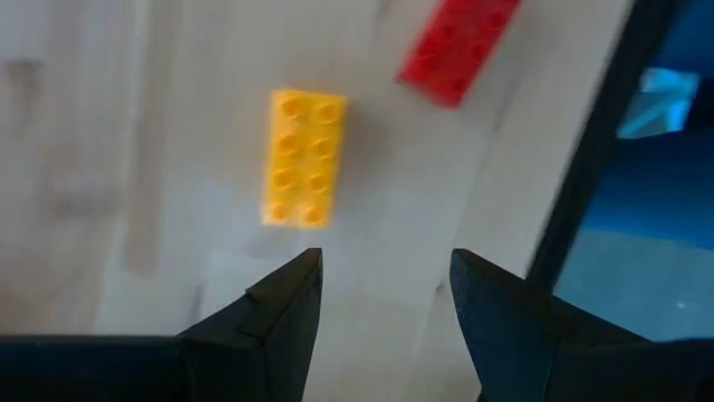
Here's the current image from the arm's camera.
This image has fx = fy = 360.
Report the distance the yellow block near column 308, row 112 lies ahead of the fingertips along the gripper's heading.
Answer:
6.9 centimeters.
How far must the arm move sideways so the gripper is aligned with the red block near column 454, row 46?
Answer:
Right by 3.1 centimeters.
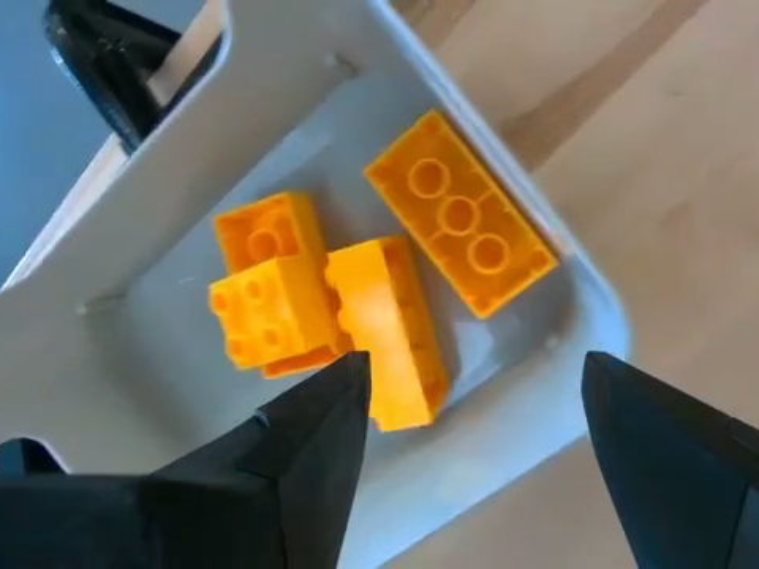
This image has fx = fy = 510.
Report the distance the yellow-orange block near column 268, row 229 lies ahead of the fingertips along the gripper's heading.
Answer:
8.7 centimeters.
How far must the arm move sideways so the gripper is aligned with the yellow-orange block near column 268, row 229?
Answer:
Left by 7.3 centimeters.
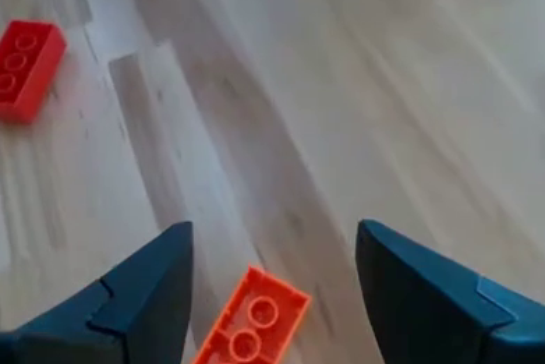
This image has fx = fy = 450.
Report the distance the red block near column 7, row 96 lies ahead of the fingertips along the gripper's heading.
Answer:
16.2 centimeters.
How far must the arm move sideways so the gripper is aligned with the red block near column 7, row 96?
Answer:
Left by 14.4 centimeters.
